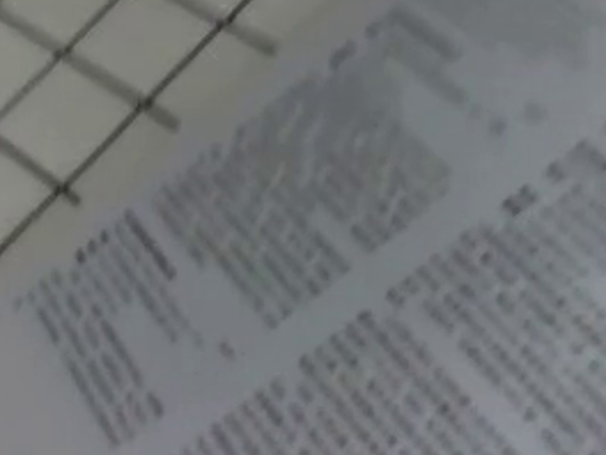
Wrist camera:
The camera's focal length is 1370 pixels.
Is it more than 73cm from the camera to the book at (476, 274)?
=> No.
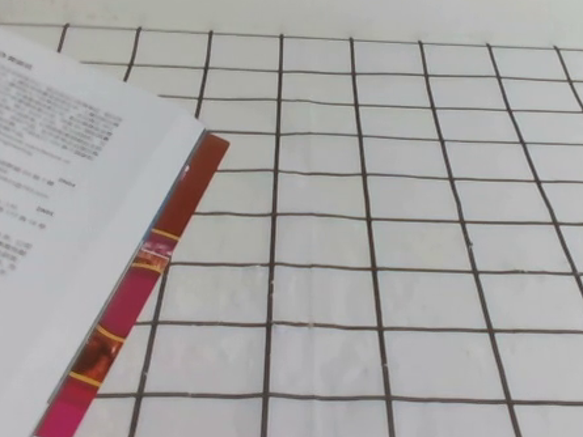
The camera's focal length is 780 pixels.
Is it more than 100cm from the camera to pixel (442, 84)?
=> No.
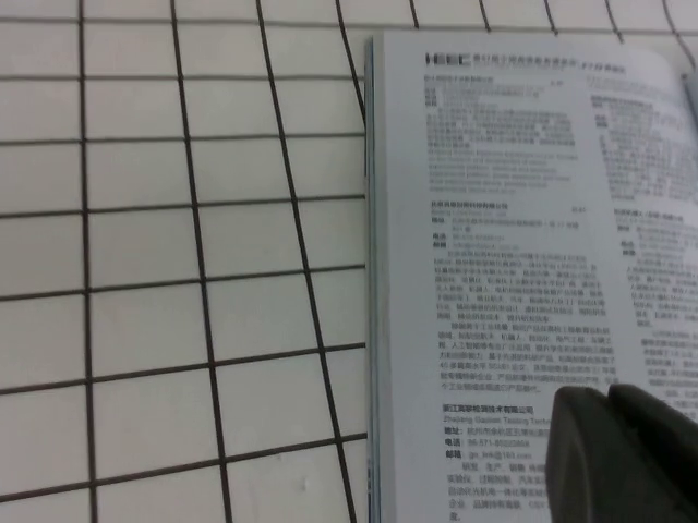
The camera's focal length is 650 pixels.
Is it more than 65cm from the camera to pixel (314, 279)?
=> No.
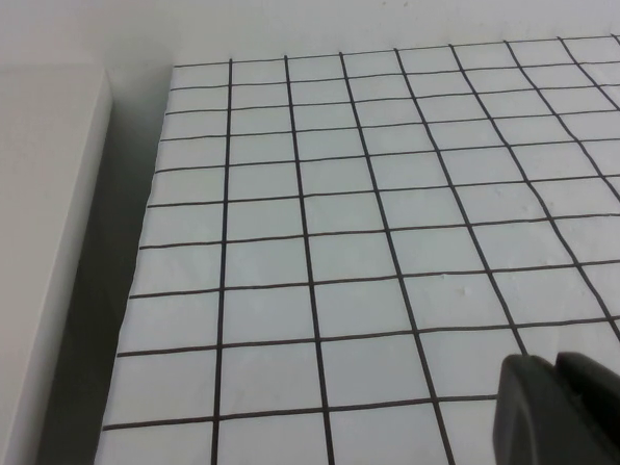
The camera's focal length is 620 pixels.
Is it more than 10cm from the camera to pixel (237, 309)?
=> Yes.
